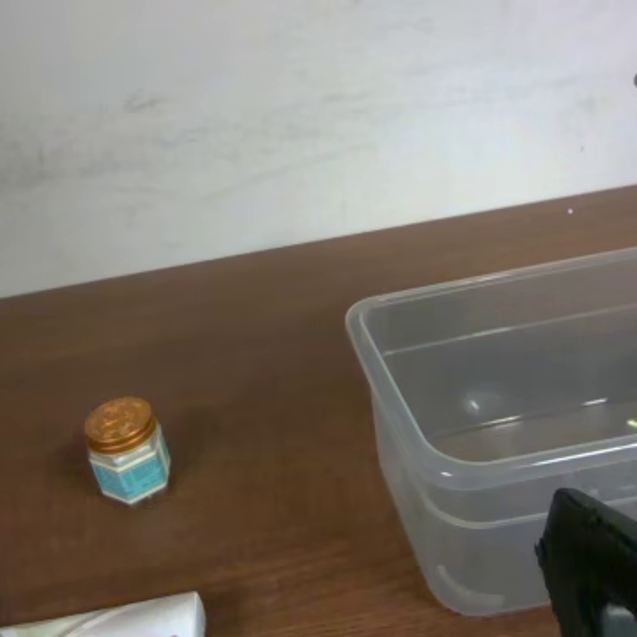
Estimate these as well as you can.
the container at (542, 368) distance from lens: 13.1 in
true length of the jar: 2.3 in
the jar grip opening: 1.6 in
